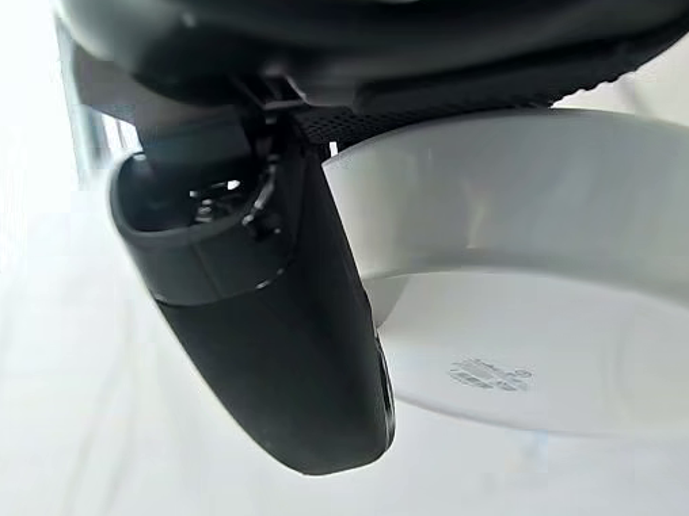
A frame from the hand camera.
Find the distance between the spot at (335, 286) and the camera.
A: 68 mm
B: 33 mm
A: 68 mm
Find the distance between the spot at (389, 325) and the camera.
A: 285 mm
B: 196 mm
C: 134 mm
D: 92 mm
C: 134 mm
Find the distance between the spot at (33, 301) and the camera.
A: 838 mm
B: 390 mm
A: 838 mm
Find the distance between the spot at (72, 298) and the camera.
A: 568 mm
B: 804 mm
B: 804 mm
